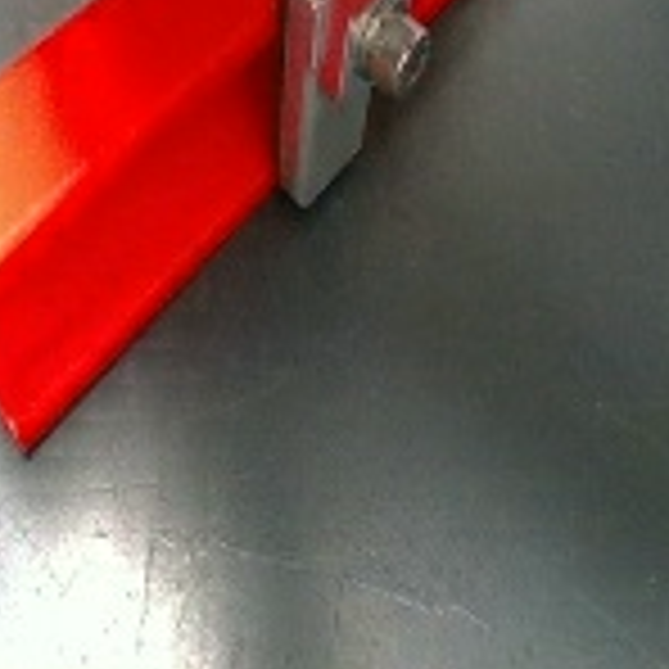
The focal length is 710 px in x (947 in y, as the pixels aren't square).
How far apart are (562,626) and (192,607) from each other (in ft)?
0.19

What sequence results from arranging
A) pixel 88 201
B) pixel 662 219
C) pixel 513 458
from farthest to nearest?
pixel 662 219, pixel 513 458, pixel 88 201

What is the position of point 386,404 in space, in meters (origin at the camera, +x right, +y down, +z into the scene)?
(0.009, 0.009, 0.131)

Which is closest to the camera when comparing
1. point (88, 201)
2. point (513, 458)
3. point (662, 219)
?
point (88, 201)

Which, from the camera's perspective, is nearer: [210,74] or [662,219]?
[210,74]

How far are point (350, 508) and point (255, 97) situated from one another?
59mm

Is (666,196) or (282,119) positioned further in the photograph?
(666,196)

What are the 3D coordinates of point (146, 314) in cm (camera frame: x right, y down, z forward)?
(-3.4, -0.3, 12.6)

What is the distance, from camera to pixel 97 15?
0.12m

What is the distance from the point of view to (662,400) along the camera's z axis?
14.0cm

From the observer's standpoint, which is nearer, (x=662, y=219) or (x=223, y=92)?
(x=223, y=92)

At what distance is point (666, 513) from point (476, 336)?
3.8 cm

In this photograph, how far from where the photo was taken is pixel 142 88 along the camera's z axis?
4.43 inches

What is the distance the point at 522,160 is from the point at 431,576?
0.07 metres

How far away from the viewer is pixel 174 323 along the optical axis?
0.13 meters

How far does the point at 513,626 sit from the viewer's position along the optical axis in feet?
0.40

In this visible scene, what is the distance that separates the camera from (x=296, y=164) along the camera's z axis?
14.4 centimetres

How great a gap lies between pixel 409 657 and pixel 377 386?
35 millimetres

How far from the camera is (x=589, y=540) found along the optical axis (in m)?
0.13

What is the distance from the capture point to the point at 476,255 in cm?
14.6

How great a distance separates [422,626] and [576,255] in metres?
0.07

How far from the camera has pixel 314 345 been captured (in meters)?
0.13

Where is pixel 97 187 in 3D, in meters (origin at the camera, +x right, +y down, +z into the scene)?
(-0.038, -0.017, 0.108)
